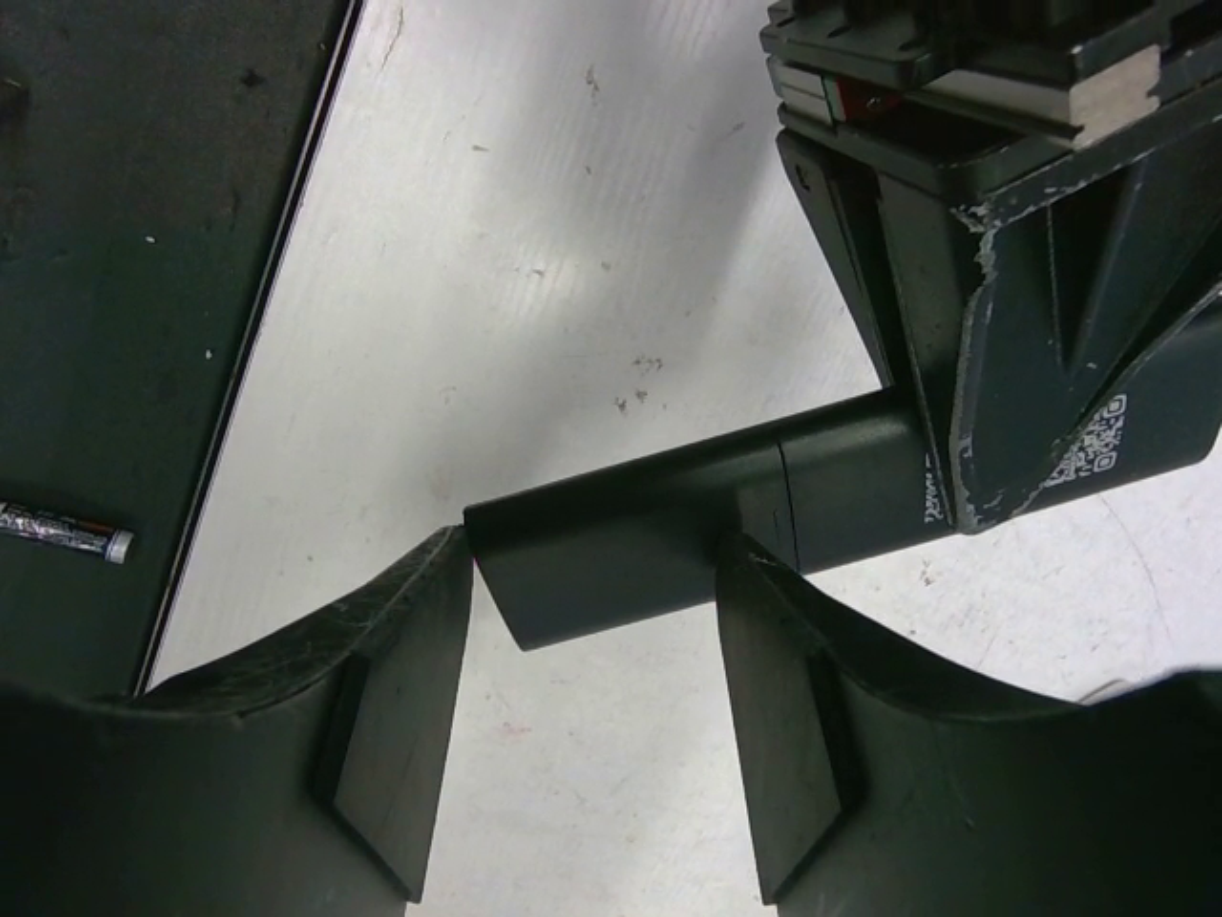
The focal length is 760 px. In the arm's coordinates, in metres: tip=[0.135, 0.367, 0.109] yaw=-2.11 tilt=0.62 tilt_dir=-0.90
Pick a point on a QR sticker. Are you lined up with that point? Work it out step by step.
QR sticker: at (1096, 453)
Spot straight below the gripper: (592, 550)
Gap right in the picture ≈ 0.099 m
Gap up in the picture ≈ 0.020 m
Picture right, in the arm's axes = (cos(yaw), sin(yaw)) = (cos(-2.11), sin(-2.11)) = (-0.513, -0.858)
Picture up, in the arm's axes = (-sin(yaw), cos(yaw)) = (0.858, -0.513)
Move = gap right × picture right + gap up × picture up = 0.099 × (-0.513, -0.858) + 0.020 × (0.858, -0.513) = (-0.034, -0.095) m
New position = tip + move = (0.135, 0.367) + (-0.034, -0.095) = (0.101, 0.272) m
Length of the move = √((-0.034)² + (-0.095)²) = 0.101 m
Lined up (within 0.02 m)? 0.101 ≥ 0.02, so no
